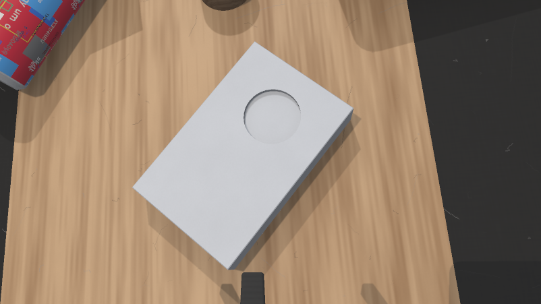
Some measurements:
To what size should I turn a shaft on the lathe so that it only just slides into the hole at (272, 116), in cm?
4 cm
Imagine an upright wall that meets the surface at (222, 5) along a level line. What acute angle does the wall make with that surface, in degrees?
0 deg
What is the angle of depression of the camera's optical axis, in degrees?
75 deg
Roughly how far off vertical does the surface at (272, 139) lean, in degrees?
90 deg
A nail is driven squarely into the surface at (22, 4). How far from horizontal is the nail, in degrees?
57 deg
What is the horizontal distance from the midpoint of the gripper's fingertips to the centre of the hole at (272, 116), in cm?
10 cm
